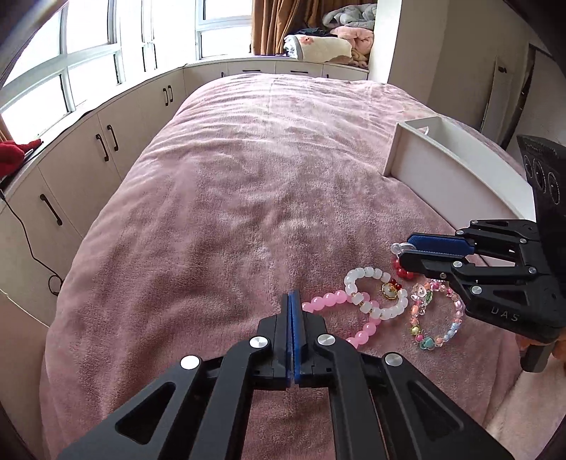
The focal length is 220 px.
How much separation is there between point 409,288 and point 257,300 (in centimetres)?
15.1

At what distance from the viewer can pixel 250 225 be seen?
0.220 m

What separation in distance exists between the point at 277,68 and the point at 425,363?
1.793 meters

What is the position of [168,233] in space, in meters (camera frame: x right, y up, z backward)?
(-0.122, 0.011, -0.205)

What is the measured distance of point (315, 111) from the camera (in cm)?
42.3

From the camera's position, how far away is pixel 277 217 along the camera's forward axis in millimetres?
229

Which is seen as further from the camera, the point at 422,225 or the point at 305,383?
the point at 422,225

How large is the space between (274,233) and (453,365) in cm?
23.2

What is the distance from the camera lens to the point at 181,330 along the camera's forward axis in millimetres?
152

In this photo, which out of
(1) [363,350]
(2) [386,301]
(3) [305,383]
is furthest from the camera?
(2) [386,301]

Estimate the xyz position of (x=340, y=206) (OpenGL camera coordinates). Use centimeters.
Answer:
(6.5, 4.4, -25.0)

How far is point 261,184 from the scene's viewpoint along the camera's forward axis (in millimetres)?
259

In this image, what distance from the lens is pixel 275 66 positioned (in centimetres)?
121.7

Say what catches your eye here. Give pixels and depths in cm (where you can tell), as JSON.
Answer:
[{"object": "bed", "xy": [248, 177], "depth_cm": 26.4}, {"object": "windows", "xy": [88, 60]}]

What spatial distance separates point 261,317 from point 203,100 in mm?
590

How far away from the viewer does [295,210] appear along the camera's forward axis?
0.785ft

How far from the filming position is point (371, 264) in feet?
0.692

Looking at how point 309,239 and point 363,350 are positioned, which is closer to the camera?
point 363,350
